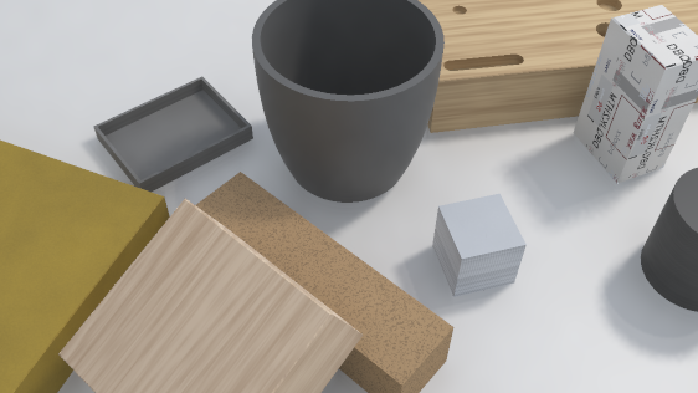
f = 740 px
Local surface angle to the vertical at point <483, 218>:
90 deg
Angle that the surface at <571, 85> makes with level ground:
90 deg
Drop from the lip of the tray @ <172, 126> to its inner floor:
0.3in
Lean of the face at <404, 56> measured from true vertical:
5 deg
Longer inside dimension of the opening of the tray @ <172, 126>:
2.5in
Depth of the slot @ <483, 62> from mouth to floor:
0.3in
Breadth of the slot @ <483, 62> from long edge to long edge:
0.3in
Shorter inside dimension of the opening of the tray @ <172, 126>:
1.9in
